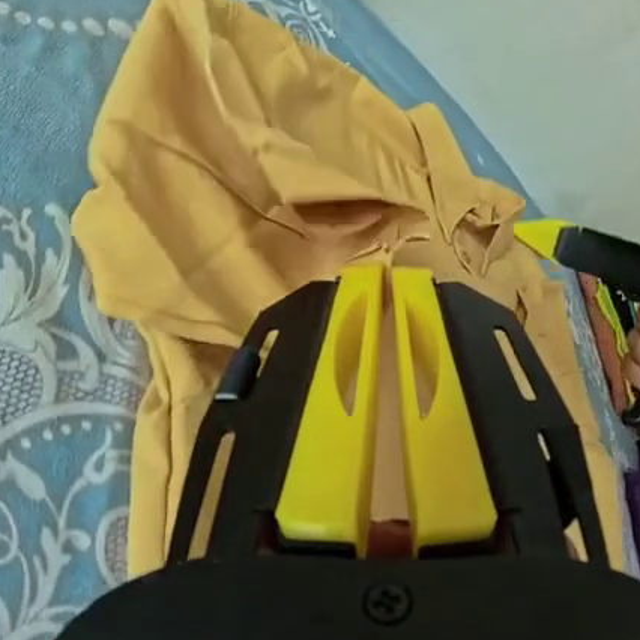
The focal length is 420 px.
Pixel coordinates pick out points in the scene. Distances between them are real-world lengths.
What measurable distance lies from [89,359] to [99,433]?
0.150 feet

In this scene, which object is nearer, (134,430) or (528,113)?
(134,430)

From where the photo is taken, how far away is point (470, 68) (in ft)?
3.408

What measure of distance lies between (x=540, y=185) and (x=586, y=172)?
0.620ft

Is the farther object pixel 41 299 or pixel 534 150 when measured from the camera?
pixel 534 150

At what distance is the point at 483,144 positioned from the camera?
43.40 inches

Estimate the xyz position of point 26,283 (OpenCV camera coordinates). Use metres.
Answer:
(-0.184, -0.019, 0.232)

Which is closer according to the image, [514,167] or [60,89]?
[60,89]

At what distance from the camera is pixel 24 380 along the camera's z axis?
21.4cm

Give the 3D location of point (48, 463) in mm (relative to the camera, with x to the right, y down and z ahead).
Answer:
(-154, 81, 208)

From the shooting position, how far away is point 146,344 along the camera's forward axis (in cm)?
27.5

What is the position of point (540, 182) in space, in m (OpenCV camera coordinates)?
(0.798, -0.500, 1.355)

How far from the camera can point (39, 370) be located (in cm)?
22.3

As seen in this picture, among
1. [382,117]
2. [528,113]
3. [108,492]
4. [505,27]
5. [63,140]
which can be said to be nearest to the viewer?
[108,492]

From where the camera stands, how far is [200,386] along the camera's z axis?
0.818 feet

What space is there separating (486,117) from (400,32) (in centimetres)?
39.7

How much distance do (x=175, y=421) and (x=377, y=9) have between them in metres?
1.133

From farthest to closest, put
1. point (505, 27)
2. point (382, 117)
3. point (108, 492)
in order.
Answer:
point (505, 27)
point (382, 117)
point (108, 492)

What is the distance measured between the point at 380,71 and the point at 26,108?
705mm

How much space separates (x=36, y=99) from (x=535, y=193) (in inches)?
61.39

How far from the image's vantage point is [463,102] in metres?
1.136

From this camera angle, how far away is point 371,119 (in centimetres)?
62.6

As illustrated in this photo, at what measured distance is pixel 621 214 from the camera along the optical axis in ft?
4.695
